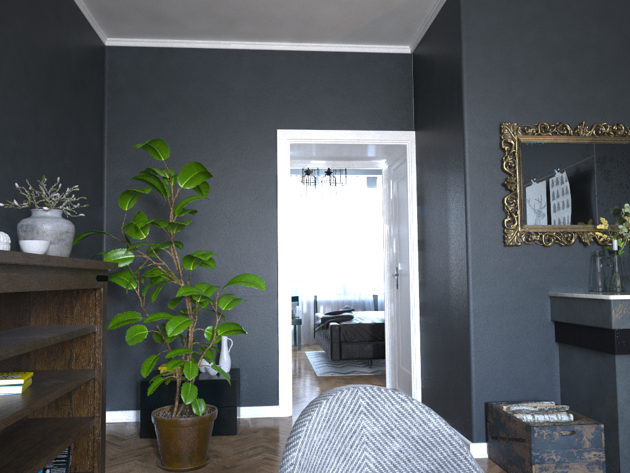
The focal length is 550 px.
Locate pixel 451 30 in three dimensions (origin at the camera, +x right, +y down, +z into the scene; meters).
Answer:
(0.90, -1.42, 3.61)

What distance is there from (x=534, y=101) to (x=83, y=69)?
120 inches

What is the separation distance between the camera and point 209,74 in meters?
4.42

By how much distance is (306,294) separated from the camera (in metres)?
8.89

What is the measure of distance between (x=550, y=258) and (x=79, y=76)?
11.0ft

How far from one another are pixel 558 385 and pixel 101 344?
2.66 metres

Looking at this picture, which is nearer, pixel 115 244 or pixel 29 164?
pixel 29 164

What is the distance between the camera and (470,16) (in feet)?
11.3

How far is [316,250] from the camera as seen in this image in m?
9.00

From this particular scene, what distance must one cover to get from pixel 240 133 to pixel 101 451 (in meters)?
2.59

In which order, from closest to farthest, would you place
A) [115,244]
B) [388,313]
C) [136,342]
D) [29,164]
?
[29,164], [136,342], [115,244], [388,313]

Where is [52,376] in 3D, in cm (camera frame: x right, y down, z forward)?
(-127, 63, 264)

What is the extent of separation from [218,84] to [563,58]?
255cm

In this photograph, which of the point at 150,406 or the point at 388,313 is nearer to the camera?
the point at 150,406

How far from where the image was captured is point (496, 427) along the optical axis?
3108 mm

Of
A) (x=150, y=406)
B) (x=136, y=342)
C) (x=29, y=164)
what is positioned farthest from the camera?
(x=150, y=406)

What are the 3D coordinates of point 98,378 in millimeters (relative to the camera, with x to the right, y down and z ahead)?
(-1111, 684, 2803)

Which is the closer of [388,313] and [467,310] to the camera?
[467,310]

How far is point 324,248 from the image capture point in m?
8.95

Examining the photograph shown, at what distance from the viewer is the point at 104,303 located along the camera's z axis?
2859mm

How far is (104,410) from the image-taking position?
2.85m

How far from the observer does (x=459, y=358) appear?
138 inches

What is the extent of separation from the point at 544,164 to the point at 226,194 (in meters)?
2.35
